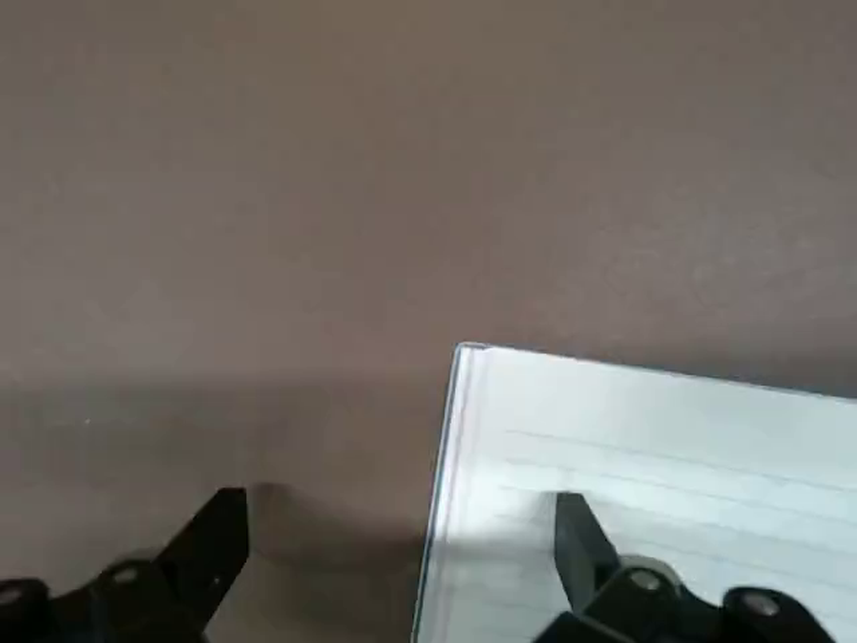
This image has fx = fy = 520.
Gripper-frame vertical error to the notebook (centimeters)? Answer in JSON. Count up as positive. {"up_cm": 1.1}
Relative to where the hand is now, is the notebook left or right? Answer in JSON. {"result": "right"}
